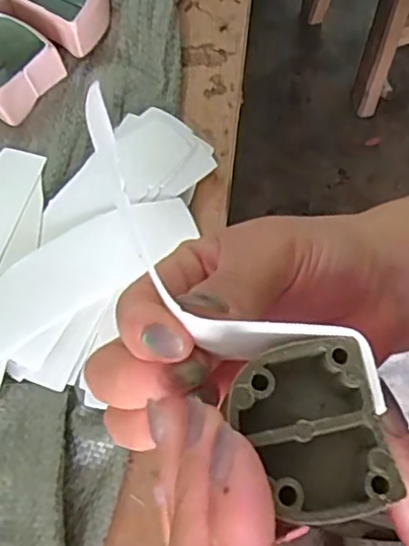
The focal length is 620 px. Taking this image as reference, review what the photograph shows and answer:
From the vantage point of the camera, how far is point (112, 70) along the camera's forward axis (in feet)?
1.120

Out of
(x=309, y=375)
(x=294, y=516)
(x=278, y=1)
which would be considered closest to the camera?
(x=294, y=516)

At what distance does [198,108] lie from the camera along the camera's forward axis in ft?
1.106

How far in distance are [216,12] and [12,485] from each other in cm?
27.4

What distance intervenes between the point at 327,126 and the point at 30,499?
970 millimetres

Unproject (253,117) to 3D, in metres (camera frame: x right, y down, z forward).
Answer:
(0.090, -0.286, 1.109)

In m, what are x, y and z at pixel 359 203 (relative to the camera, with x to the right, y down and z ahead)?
(0.281, -0.127, 1.090)

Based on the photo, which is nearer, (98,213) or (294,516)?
(294,516)

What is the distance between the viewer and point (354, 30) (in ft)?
4.150

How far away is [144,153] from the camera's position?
0.310 m

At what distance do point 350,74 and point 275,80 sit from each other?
157 millimetres

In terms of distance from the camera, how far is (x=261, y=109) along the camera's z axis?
1114 mm

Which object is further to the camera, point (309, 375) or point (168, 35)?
point (168, 35)

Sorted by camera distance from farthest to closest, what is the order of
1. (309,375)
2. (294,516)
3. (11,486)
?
(11,486) > (309,375) > (294,516)

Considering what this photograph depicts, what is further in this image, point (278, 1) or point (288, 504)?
point (278, 1)

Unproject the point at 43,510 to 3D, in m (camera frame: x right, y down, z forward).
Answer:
(-0.064, 0.094, 0.259)

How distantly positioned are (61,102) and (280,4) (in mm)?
993

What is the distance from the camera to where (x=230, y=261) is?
0.649 feet

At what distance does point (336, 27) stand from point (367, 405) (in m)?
1.265

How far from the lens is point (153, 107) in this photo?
325 millimetres

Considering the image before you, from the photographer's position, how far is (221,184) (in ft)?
1.059

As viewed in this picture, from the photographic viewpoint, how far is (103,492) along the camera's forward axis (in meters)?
0.274

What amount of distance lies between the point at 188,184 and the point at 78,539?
0.549 feet
